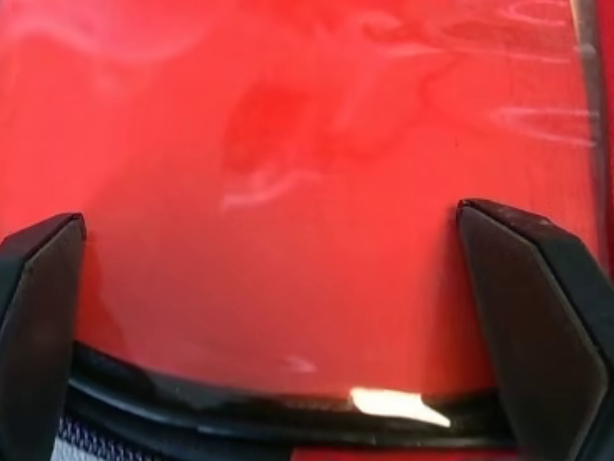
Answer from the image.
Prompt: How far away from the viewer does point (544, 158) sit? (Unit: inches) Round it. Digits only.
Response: 5

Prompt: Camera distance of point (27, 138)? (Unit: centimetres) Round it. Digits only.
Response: 13

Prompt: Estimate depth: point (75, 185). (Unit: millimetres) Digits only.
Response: 127

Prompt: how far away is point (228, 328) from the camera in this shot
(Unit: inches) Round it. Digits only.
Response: 5

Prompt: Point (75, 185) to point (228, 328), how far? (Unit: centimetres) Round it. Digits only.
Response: 4

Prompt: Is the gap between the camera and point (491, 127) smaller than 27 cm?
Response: Yes.

